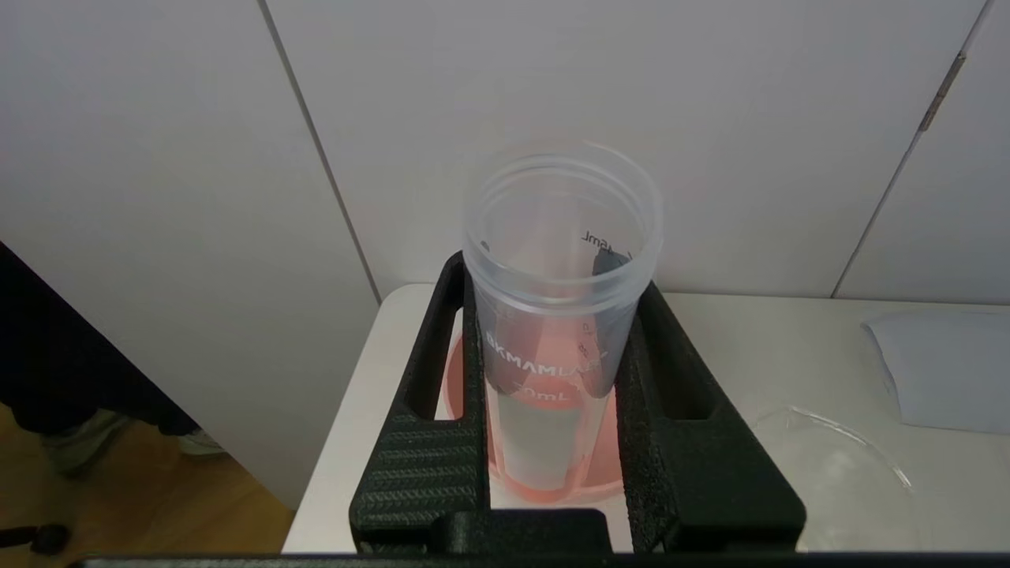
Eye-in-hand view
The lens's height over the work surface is 13.4 in.
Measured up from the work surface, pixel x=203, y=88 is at 7.9 in.
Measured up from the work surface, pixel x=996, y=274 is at 1.2 in.
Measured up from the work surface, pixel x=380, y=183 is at 4.6 in.
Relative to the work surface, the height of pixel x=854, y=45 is 8.1 in.
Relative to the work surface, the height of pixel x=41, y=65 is 8.8 in.
